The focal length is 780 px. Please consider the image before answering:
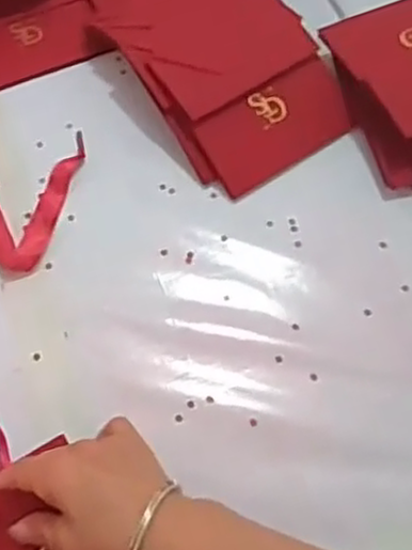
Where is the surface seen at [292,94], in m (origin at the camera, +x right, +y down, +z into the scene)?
(0.074, -0.156, 0.674)

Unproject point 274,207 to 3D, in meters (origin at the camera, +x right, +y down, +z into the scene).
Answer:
(0.055, -0.057, 0.651)

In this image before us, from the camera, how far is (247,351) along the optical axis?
60.6 cm

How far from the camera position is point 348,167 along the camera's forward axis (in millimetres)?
677

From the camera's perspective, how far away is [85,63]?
2.288 ft

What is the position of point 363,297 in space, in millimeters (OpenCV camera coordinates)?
(118, 14, 629)

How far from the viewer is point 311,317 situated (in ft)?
2.025

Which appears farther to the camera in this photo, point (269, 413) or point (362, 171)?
point (362, 171)

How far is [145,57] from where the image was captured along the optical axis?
2.096 feet

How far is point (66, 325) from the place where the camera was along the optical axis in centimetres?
59.3

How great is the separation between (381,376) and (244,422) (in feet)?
0.353

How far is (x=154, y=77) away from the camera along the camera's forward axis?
2.089ft

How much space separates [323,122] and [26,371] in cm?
32.8

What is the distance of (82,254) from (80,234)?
0.059 feet

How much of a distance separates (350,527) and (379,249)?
20.8 centimetres

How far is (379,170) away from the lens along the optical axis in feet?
2.211

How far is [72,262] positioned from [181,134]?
0.141 metres

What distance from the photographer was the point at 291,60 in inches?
26.66
